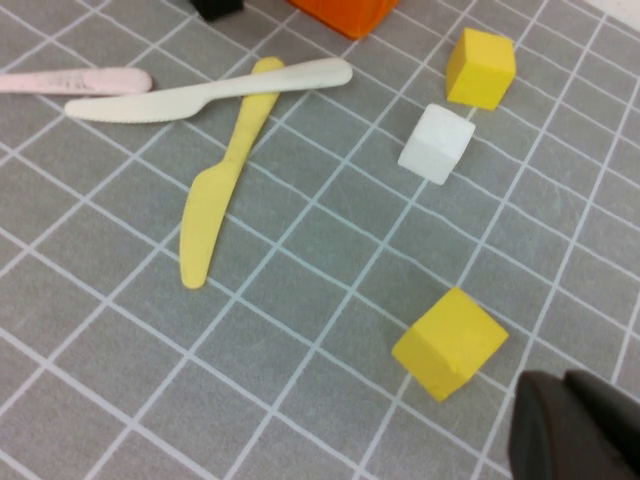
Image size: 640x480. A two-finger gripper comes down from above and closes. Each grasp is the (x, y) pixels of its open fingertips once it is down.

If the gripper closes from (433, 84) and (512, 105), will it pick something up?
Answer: Yes

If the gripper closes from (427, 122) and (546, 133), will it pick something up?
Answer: No

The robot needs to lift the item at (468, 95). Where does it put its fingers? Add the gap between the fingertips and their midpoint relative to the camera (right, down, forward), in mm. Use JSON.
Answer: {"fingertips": [[433, 69], [511, 88]], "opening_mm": 57, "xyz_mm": [108, -122, 425]}

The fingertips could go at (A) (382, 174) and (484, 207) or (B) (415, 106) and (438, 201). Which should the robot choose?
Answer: B

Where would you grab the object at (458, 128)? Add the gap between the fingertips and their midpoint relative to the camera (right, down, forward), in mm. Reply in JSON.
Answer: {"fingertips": [[393, 132], [471, 172]], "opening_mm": 55, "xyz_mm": [72, -64, 382]}

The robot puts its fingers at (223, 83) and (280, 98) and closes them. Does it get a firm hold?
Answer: No

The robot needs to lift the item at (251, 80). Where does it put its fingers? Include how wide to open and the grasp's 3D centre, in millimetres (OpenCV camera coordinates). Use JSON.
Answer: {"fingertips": [[250, 70], [271, 109]], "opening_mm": 35, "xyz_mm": [-36, -104, 385]}

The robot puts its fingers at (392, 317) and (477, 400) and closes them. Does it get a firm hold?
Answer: Yes

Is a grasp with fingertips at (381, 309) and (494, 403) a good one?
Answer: Yes

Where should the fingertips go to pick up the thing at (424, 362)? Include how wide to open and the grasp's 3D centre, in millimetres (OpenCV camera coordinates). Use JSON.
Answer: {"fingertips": [[374, 353], [501, 351]], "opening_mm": 68, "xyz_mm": [61, 50, 306]}

